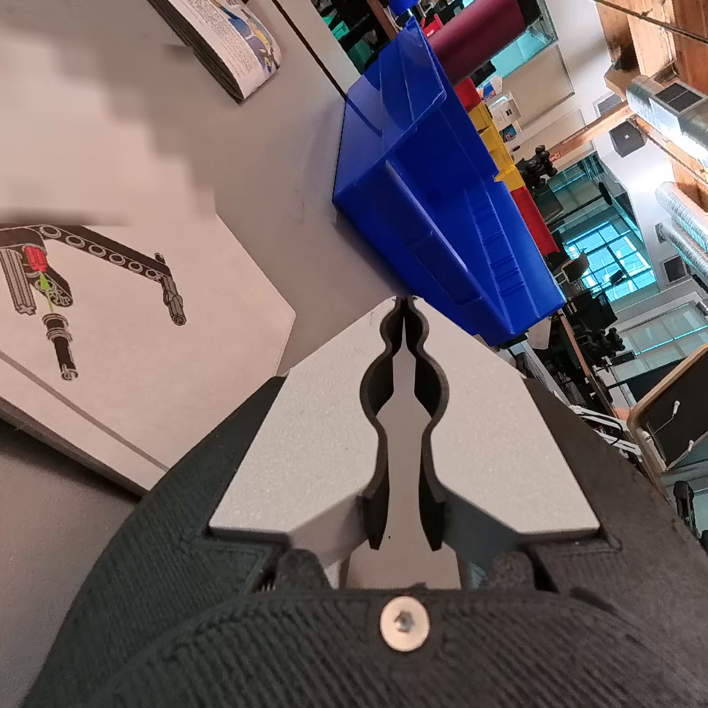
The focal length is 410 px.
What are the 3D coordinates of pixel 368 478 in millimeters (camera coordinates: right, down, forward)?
(3, 21, 73)

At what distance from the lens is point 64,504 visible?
4.00 inches

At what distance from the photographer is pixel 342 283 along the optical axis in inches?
9.96

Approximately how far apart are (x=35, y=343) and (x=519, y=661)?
0.109 metres

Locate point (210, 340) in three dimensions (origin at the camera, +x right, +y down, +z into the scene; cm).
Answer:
(-4.7, -0.6, 14.6)

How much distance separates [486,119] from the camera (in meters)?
1.599

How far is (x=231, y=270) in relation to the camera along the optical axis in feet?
0.560

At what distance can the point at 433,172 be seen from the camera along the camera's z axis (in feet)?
1.737

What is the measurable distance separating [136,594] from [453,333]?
3.25 inches

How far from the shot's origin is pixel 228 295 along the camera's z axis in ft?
0.533

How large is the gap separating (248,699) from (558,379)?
14.379 ft

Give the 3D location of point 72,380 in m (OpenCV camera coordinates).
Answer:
(-0.063, 0.005, 0.104)

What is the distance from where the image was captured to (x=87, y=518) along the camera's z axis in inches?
4.09

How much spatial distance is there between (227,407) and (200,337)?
0.97 inches

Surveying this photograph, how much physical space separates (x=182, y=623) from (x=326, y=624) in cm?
1.9

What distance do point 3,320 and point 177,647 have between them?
0.263 ft

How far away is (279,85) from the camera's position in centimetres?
30.9

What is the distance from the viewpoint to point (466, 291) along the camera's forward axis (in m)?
0.326
